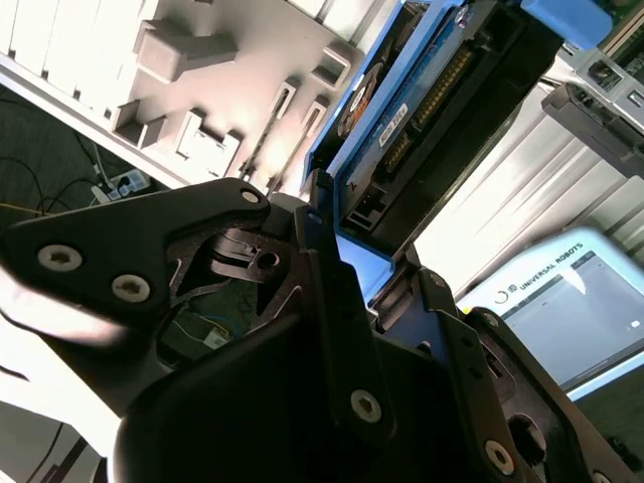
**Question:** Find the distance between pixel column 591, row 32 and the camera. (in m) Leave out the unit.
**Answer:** 0.100

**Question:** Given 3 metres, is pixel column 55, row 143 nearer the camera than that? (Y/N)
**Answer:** Y

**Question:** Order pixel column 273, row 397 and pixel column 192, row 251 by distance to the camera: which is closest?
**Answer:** pixel column 273, row 397

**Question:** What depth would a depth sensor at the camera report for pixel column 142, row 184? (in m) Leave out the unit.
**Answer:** 1.361

